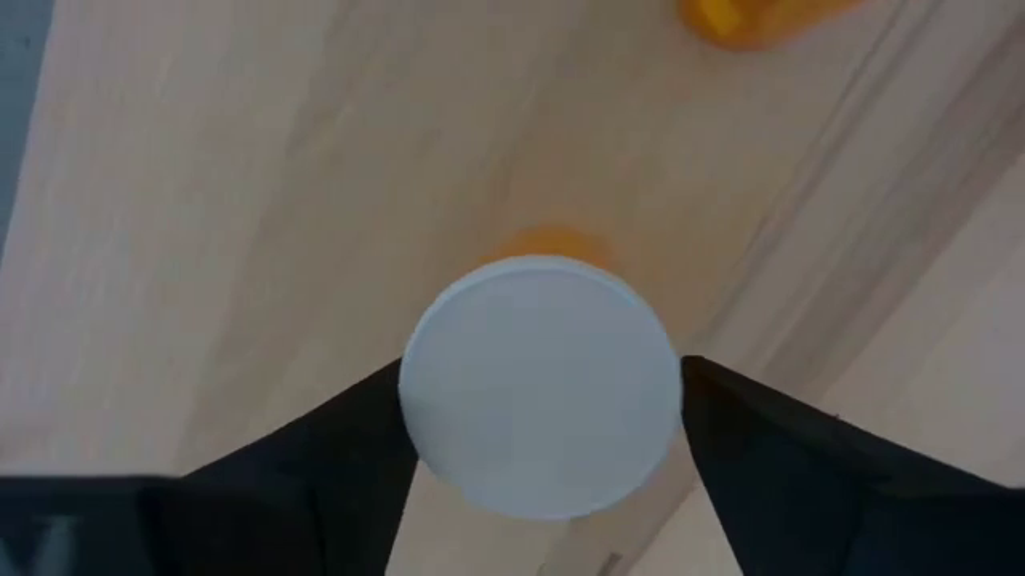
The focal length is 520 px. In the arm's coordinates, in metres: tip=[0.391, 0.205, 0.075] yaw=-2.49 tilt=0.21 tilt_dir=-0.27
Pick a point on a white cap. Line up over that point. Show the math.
White cap: pixel (542, 384)
Spot straight below the gripper: (564, 383)
Error right in the picture ≈ -0.002 m
Error up in the picture ≈ 0.009 m
Picture right, in the arm's axes = (cos(yaw), sin(yaw)) = (cos(-2.49), sin(-2.49)) = (-0.795, -0.606)
Picture up, in the arm's axes = (-sin(yaw), cos(yaw)) = (0.606, -0.795)
Move = error right × picture right + error up × picture up = -0.002 × (-0.795, -0.606) + 0.009 × (0.606, -0.795) = (0.007, -0.006) m
New position = tip + move = (0.391, 0.205) + (0.007, -0.006) = (0.398, 0.199) m
Distance to move = √(0.007² + (-0.006)²) = 0.009 m
Lined up to begin with (within 0.02 m)? 0.009 < 0.02, so yes
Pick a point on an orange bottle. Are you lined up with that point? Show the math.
Orange bottle: pixel (745, 24)
Spot straight below the gripper: (564, 383)
Error right in the picture ≈ 0.039 m
Error up in the picture ≈ 0.078 m
Picture right, in the arm's axes = (cos(yaw), sin(yaw)) = (cos(-2.49), sin(-2.49)) = (-0.795, -0.606)
Picture up, in the arm's axes = (-sin(yaw), cos(yaw)) = (0.606, -0.795)
Move = error right × picture right + error up × picture up = 0.039 × (-0.795, -0.606) + 0.078 × (0.606, -0.795) = (0.016, -0.086) m
New position = tip + move = (0.391, 0.205) + (0.016, -0.086) = (0.407, 0.119) m
Distance to move = √(0.016² + (-0.086)²) = 0.087 m
Lined up (within 0.02 m)? 0.087 ≥ 0.02, so no
